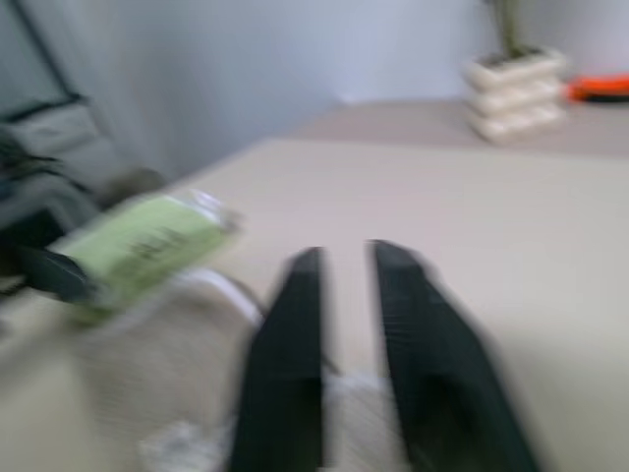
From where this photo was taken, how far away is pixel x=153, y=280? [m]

0.362 meters

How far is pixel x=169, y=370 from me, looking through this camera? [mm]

252 millimeters

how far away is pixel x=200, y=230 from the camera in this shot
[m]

0.385 meters

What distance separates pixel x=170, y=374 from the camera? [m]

0.248 meters

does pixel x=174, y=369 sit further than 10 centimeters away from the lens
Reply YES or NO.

YES

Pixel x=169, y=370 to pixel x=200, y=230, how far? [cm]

16.3 centimeters

